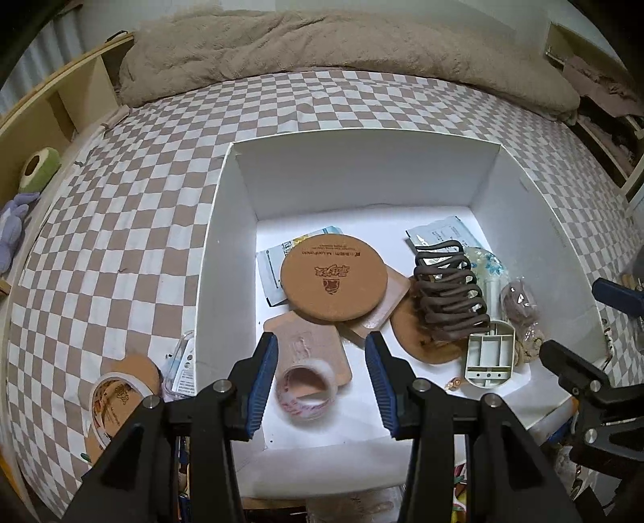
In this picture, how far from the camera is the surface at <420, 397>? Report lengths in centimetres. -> 6.9 centimetres
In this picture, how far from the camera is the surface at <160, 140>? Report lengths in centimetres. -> 41.0 centimetres
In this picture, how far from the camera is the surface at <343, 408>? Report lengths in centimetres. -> 20.3 centimetres
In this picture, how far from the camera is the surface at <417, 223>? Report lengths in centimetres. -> 29.7 centimetres
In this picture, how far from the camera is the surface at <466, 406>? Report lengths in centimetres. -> 6.5 centimetres
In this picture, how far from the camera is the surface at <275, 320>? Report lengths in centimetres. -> 22.4 centimetres
